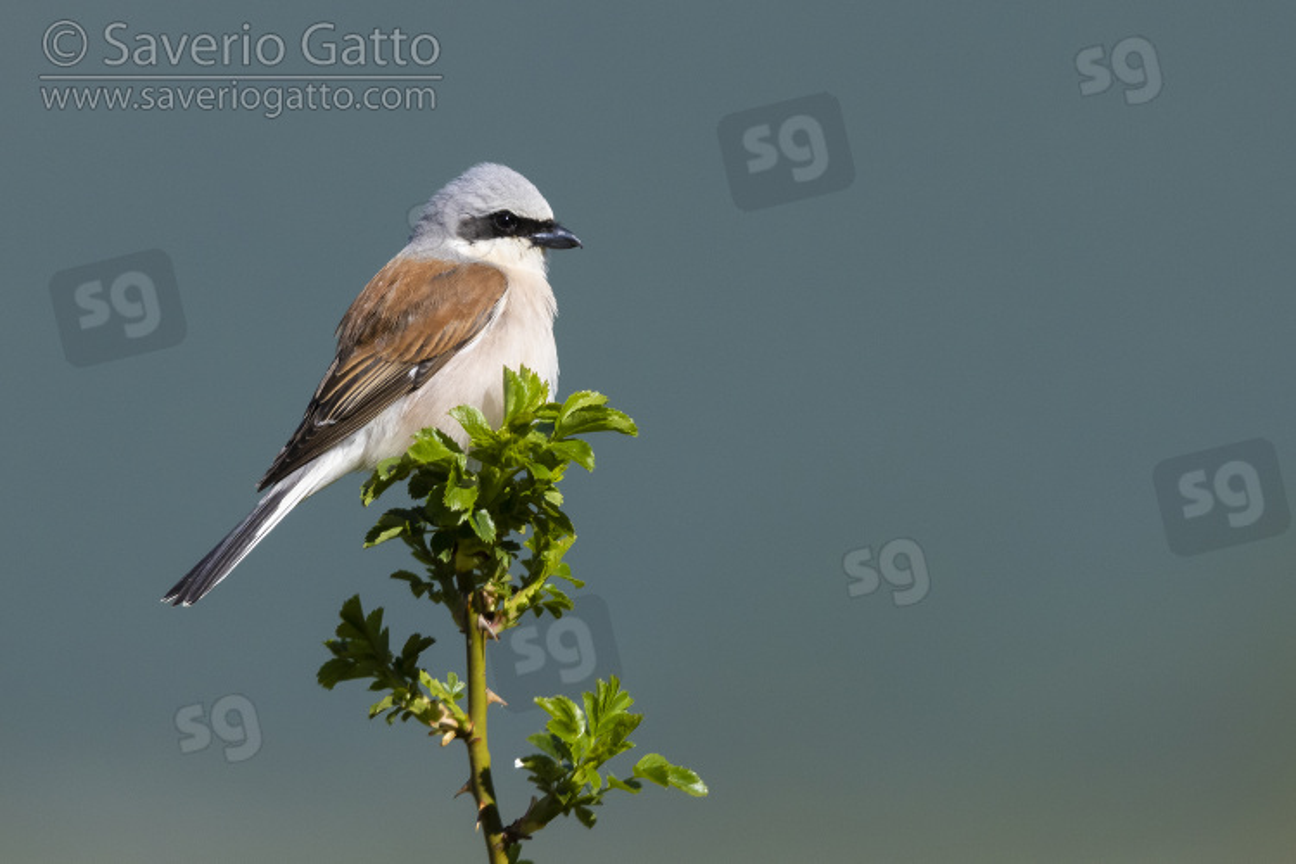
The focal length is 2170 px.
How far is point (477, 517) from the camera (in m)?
0.389
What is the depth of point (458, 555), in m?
0.399
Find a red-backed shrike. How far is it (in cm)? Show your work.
Location: (419, 348)
Edges: (190, 603), (546, 203)
Size in pixels = √((546 − 190)² + (603 − 203)²) = 535 px
True size ≈ 15.4 cm
Depth = focal length × true size ÷ size in pixels = 2170 × 15.4 ÷ 535 = 62.5 cm
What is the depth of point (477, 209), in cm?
64.6
